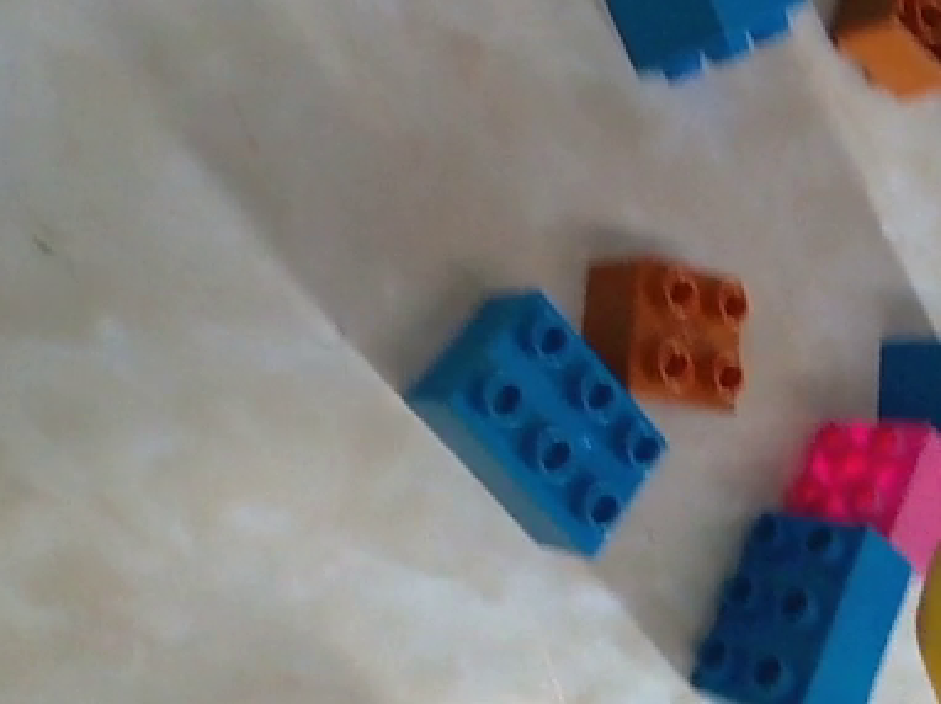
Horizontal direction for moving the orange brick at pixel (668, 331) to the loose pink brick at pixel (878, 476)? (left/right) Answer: right
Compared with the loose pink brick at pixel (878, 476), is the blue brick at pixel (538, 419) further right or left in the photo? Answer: left
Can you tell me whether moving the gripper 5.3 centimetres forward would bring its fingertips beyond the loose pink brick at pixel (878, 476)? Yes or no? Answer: No
